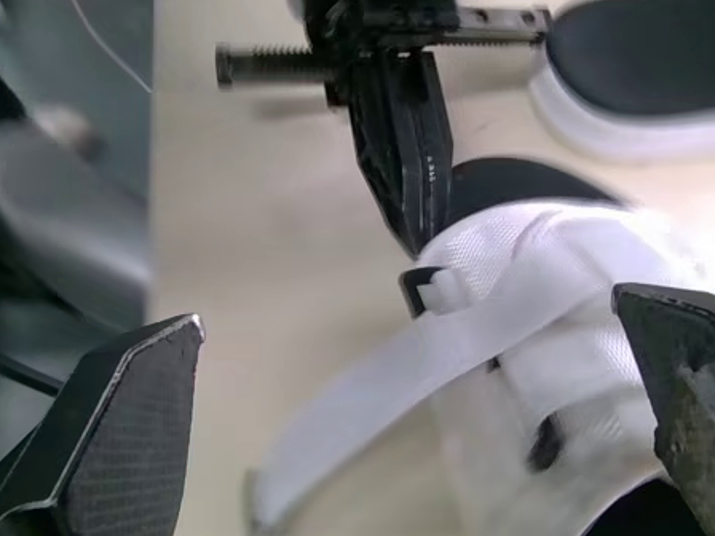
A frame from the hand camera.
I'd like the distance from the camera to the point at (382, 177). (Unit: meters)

0.213 m

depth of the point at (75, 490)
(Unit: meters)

0.062 m

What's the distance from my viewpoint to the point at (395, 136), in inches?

8.1 in

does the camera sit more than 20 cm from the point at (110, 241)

Yes

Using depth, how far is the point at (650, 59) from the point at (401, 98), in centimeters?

11.5 cm

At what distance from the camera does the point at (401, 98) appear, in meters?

0.211 m

